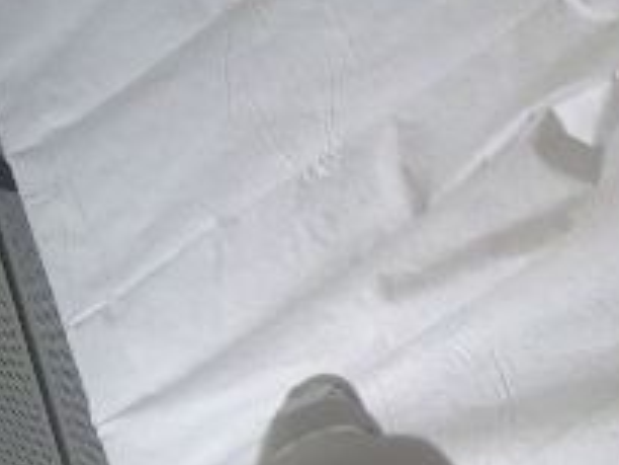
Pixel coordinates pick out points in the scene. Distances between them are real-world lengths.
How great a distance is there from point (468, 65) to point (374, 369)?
279 mm

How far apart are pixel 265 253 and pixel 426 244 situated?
0.607 ft

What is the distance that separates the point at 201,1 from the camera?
0.840 m

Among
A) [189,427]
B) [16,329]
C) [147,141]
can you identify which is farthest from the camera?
[16,329]

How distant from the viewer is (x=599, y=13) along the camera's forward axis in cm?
58.8

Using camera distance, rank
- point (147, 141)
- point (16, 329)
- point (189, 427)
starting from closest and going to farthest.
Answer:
point (189, 427) < point (147, 141) < point (16, 329)

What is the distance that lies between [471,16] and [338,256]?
24.6 centimetres

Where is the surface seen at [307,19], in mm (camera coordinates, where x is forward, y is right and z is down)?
(744, 8, -191)

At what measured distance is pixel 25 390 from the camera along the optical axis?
145.6 centimetres

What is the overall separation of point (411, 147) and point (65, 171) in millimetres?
408

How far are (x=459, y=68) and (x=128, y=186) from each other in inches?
15.02

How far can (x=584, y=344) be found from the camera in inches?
21.96

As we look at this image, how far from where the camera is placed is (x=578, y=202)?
0.565 m

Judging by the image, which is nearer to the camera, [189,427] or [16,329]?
[189,427]

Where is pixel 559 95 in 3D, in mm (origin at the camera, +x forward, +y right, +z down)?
(589, 219, -116)

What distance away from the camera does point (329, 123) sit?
2.384 feet

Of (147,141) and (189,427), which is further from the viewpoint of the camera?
(147,141)

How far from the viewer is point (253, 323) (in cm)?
72.6

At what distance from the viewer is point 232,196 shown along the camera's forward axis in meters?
0.775

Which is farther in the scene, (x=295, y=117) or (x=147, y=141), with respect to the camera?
(x=147, y=141)

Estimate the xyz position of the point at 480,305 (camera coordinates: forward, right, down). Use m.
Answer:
(0.598, 0.150, 0.058)

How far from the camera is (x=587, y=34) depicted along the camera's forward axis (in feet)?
1.939

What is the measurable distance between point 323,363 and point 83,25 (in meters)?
0.473
